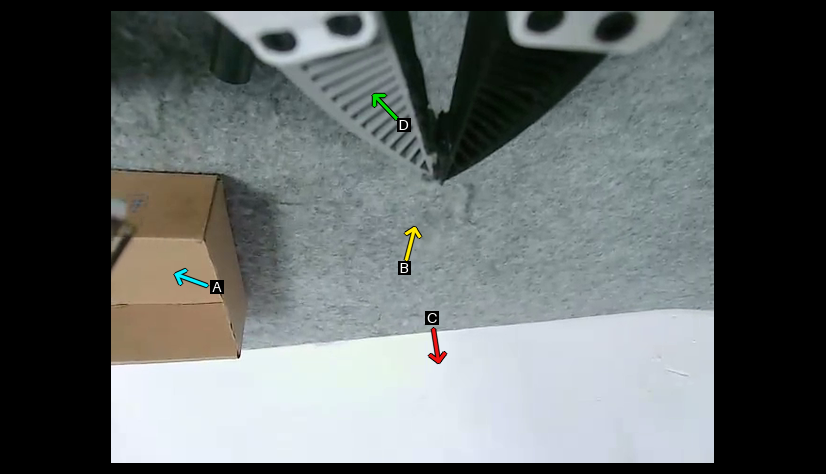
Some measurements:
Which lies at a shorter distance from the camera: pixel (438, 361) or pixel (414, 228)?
pixel (414, 228)
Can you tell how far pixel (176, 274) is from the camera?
around 0.318 metres
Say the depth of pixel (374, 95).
around 0.094 metres
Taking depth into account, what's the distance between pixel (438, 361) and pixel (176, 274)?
around 0.259 metres
